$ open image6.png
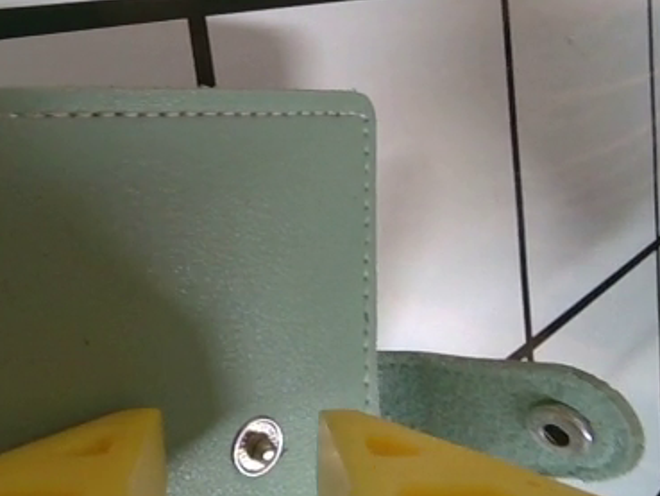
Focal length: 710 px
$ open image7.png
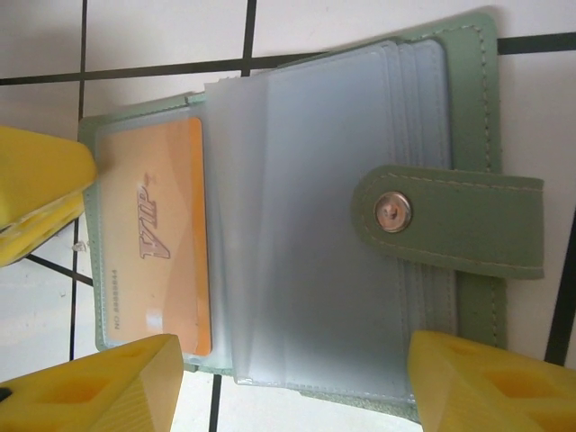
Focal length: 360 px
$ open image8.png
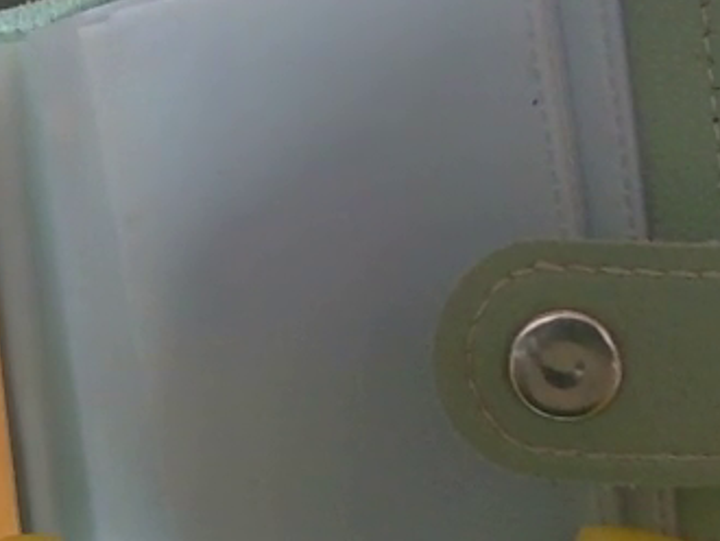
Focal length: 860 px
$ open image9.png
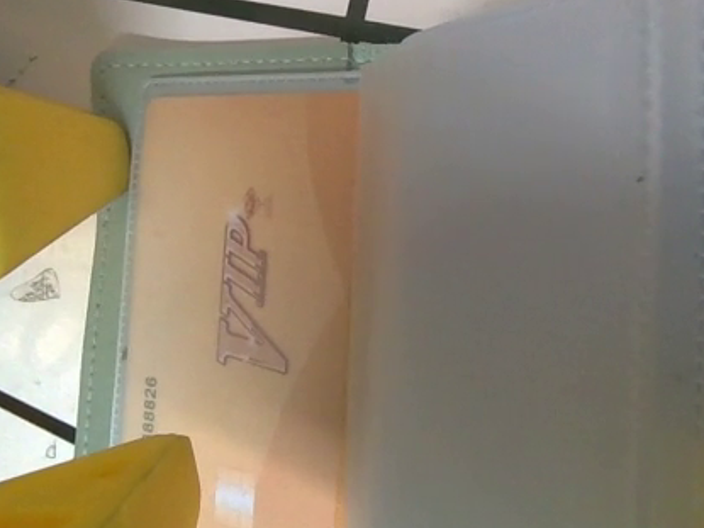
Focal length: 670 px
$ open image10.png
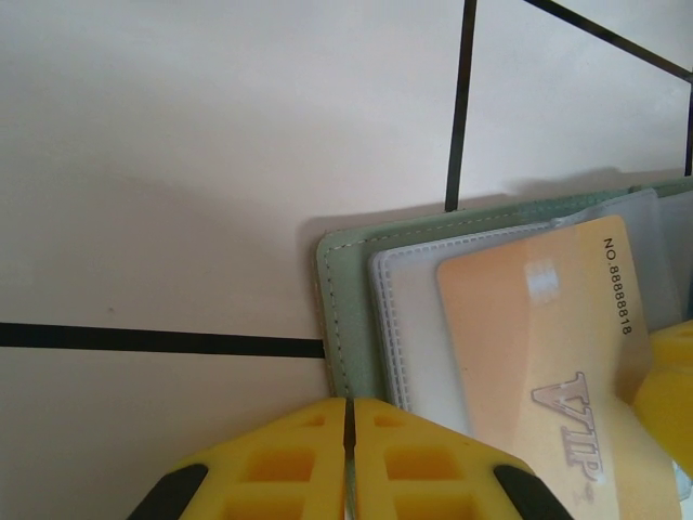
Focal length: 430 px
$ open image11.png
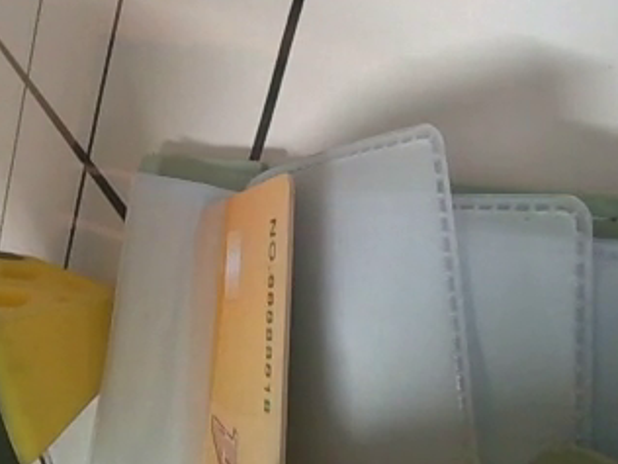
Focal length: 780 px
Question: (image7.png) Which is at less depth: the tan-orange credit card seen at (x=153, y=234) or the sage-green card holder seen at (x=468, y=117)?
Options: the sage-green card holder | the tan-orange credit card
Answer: the sage-green card holder

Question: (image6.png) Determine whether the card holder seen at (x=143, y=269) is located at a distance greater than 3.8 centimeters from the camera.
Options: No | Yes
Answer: Yes

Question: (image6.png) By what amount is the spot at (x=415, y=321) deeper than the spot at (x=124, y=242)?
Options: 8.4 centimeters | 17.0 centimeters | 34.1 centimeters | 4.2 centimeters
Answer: 8.4 centimeters

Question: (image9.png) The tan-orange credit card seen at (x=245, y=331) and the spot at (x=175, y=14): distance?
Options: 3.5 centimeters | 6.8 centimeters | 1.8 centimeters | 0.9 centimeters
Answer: 6.8 centimeters

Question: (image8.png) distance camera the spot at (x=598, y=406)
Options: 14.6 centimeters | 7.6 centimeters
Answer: 7.6 centimeters

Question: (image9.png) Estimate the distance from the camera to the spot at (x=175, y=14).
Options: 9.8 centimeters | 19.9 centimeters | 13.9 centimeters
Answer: 13.9 centimeters

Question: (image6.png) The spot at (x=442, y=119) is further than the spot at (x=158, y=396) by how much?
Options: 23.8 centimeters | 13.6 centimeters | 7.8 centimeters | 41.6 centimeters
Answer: 7.8 centimeters

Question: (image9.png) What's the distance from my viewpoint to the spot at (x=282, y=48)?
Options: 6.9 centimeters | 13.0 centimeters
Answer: 13.0 centimeters

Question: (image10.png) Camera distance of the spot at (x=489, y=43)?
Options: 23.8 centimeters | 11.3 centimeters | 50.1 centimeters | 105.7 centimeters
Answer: 11.3 centimeters

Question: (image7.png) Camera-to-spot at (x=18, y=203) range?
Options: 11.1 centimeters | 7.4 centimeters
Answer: 11.1 centimeters

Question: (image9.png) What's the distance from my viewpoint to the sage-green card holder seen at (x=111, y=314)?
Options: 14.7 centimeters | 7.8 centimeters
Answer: 14.7 centimeters

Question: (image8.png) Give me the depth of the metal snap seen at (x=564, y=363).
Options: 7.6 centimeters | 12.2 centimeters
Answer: 7.6 centimeters

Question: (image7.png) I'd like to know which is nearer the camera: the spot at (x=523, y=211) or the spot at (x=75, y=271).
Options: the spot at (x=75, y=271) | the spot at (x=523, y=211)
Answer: the spot at (x=523, y=211)

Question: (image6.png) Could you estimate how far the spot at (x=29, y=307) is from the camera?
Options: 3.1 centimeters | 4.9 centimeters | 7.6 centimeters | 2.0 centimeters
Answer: 7.6 centimeters

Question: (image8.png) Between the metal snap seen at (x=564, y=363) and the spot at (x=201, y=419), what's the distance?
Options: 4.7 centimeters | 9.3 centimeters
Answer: 4.7 centimeters

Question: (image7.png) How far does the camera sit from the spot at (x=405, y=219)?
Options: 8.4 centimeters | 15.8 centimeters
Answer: 8.4 centimeters

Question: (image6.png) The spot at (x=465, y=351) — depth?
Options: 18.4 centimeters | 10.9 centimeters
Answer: 18.4 centimeters

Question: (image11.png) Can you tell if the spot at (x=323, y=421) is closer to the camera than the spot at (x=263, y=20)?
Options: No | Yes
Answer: Yes

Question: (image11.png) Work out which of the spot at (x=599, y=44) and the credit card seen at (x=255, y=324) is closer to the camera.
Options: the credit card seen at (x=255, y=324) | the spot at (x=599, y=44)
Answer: the spot at (x=599, y=44)

